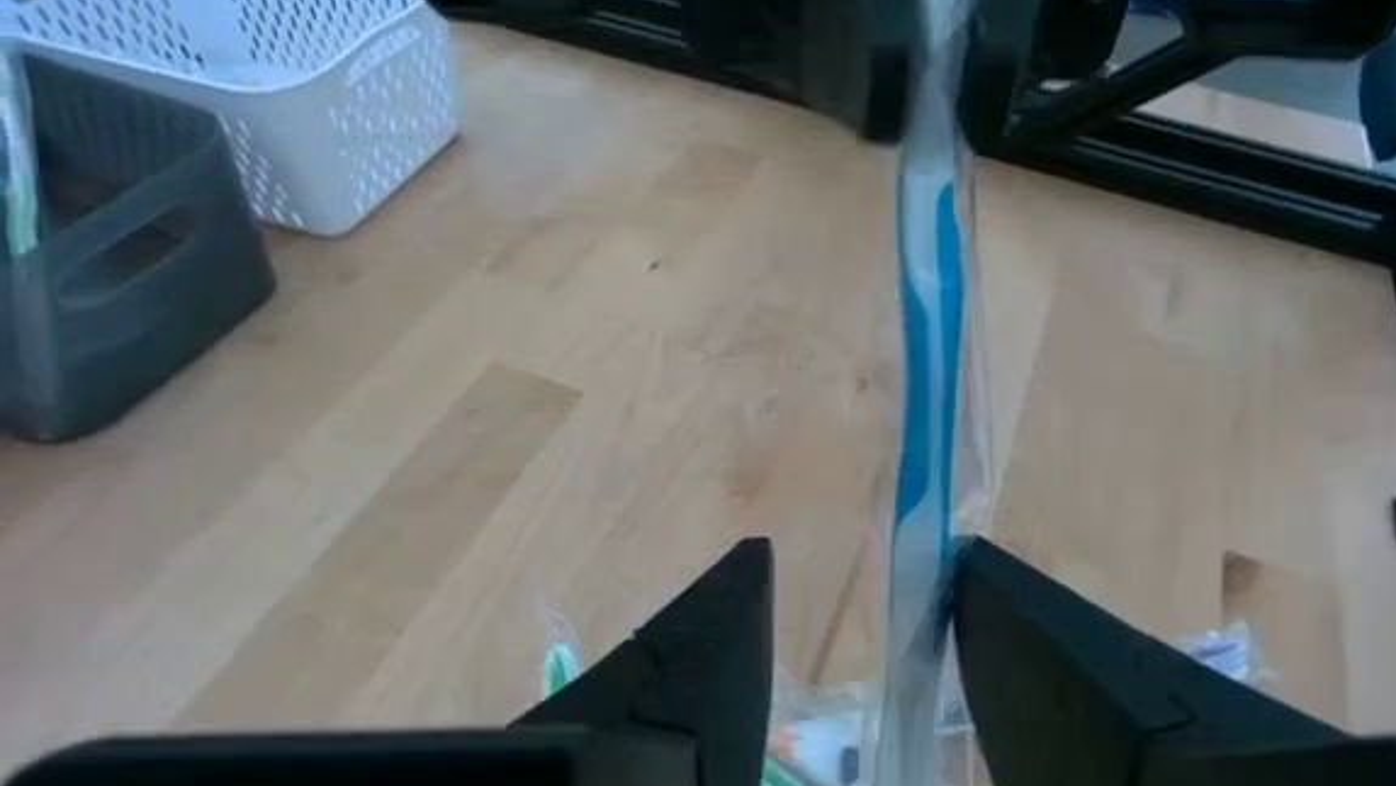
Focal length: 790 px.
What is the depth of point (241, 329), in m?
0.364
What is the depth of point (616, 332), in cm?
38.1
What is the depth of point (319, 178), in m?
0.380
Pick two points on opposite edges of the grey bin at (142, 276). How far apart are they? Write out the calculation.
Real span ~ 14.0 cm
Opposite edges: (120, 415), (158, 99)
Span in the image = sqrt((158 - 120)**2 + (415 - 99)**2) = 318 px
